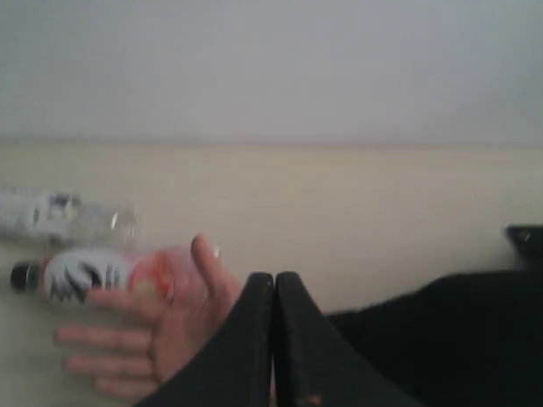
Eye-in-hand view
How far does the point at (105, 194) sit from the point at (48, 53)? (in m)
0.187
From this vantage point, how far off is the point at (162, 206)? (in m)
0.564
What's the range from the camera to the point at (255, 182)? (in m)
0.586
